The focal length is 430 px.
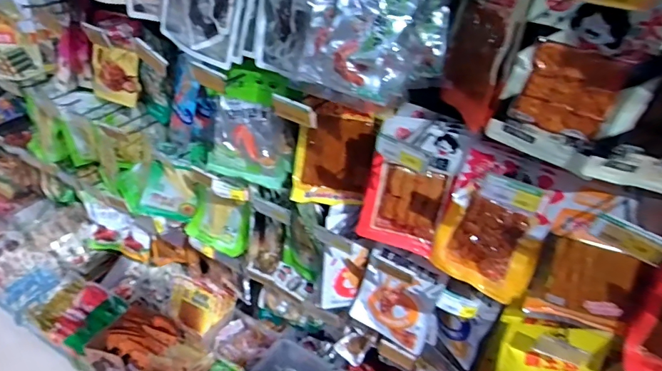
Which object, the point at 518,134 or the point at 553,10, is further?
the point at 518,134

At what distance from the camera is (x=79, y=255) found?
5.476 feet

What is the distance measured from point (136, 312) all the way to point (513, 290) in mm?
1192

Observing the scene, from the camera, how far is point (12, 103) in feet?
4.965

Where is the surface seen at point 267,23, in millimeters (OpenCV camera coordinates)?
(-121, -309, 820)

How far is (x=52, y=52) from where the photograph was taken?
4.159 ft

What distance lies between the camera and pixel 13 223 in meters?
1.791

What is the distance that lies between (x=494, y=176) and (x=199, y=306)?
3.736 ft

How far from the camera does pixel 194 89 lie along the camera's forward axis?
961mm

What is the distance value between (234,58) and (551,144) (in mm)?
574

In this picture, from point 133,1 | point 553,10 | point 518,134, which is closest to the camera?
point 553,10

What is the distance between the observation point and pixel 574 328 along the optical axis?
0.743 metres

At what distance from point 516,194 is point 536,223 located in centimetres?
16.6

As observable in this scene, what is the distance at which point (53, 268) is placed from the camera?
158.6 cm

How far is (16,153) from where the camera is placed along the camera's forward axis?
1.458m

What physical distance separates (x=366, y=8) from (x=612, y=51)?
332 mm

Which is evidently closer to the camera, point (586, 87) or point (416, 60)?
point (586, 87)

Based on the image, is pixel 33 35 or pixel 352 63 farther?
pixel 33 35

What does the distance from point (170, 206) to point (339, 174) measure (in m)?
0.508

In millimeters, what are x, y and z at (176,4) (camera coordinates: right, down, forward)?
(-298, -351, 840)

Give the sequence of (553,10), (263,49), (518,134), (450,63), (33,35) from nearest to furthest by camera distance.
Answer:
1. (553,10)
2. (518,134)
3. (450,63)
4. (263,49)
5. (33,35)

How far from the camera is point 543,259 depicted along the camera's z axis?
755mm

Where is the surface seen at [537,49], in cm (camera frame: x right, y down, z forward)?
(28.9, -19.1, 59.0)
